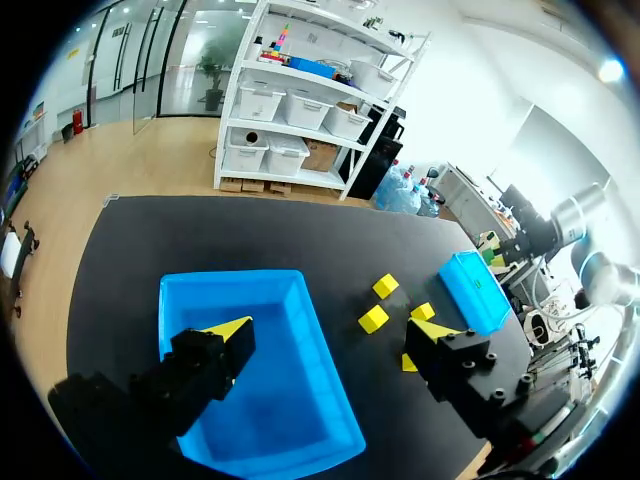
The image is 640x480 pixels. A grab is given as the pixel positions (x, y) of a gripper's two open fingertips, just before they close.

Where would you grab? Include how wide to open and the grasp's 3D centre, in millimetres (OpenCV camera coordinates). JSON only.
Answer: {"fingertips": [[364, 302], [378, 341]], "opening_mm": 70, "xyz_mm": [67, 124, 319]}

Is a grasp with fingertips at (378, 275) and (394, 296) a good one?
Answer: Yes

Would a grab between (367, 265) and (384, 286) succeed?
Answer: No

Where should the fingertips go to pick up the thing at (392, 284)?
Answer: [[368, 274], [398, 300]]

